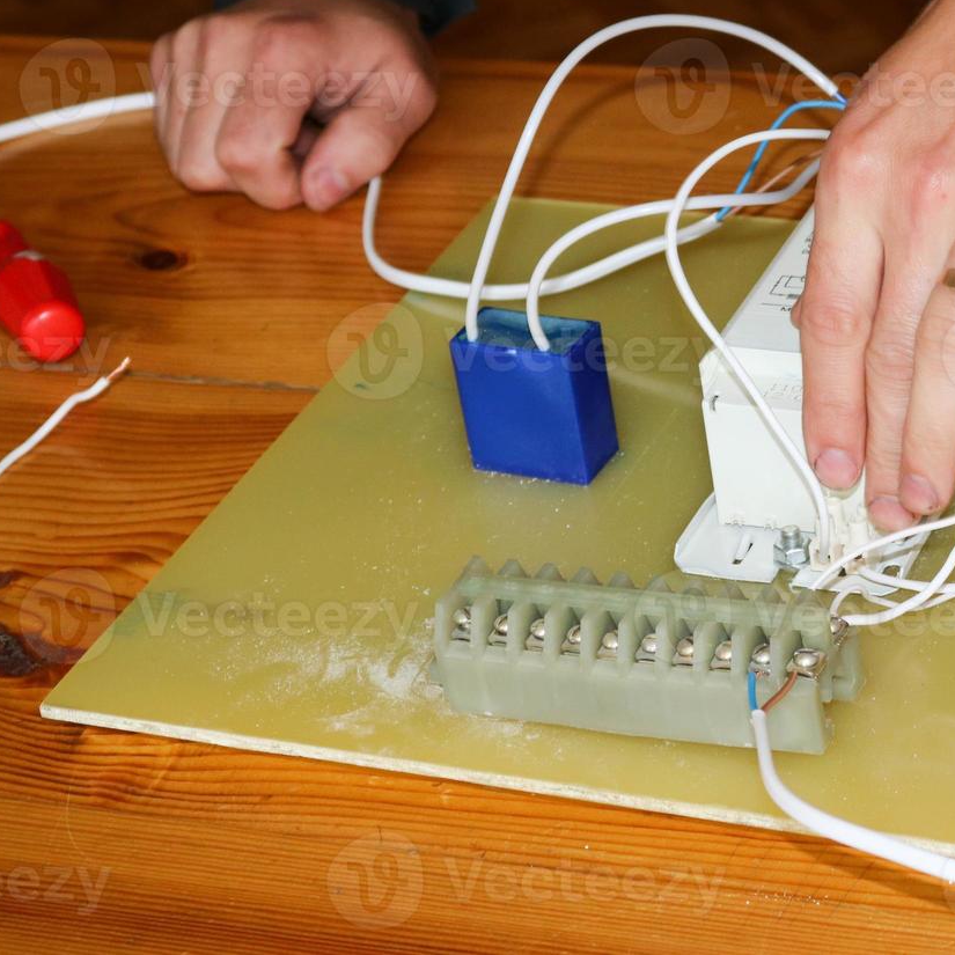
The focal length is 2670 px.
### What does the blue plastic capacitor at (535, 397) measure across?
about 5.1 centimetres

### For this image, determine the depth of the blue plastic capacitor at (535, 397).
about 80.7 centimetres

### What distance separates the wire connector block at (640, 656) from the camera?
about 71.7 centimetres

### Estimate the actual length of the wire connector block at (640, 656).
about 11.5 centimetres

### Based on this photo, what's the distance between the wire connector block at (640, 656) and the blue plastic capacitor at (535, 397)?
about 11.9 centimetres

